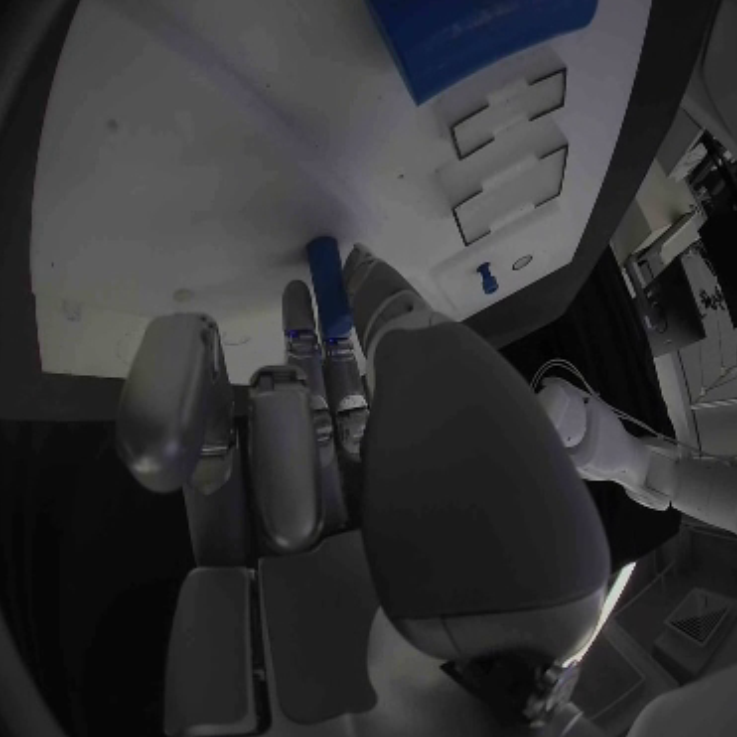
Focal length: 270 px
1. Depth-wise, the spot at <551, 263> or the small blue peg @ <322, 273>: which comes first?
the small blue peg @ <322, 273>
2. Compared with the spot at <606, 354>, is the spot at <350, 84> farther from the camera? True or false?
false
3. Give the 3D distance separating the spot at <616, 312> and the small blue peg @ <322, 273>. Measure in cm. No need to be exact.
154 cm
4. What is the Euclidean distance between the spot at <551, 263> and the spot at <585, 364>? Measure in cm. No need to be exact.
121 cm
5. What's the distance from my viewpoint to the spot at <616, 312>? Measure in cm. No need to be exact.
97 cm
6. Range to the spot at <585, 364>? Measure in cm. No need to be exact.
108 cm
7. I want to know how far the spot at <543, 118> is from the camera. Measure in cm. No need to be exact.
8 cm
8. Depth reading at the spot at <390, 128>? Measure in cm. No need to be exact.
9 cm
